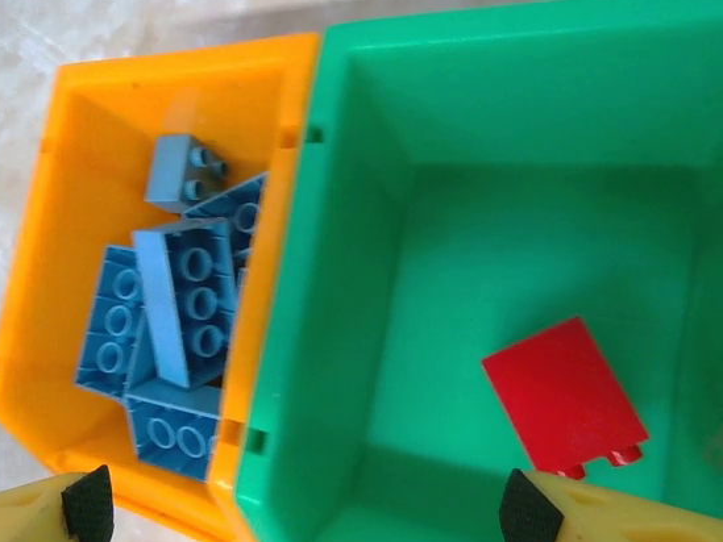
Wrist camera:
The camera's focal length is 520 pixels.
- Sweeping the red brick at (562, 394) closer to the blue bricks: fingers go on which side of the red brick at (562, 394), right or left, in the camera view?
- Right
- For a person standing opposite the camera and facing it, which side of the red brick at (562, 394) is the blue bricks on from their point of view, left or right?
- Right
